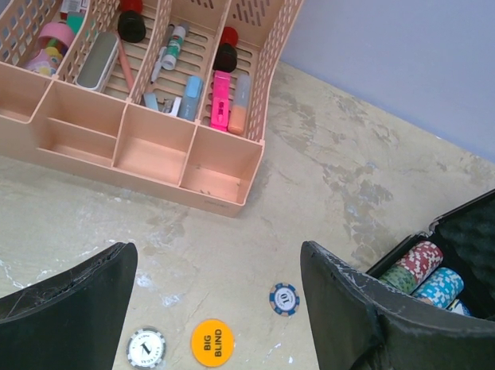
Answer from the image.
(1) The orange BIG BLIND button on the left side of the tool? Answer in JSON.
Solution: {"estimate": true}
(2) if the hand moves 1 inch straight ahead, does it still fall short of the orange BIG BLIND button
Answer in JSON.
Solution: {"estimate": true}
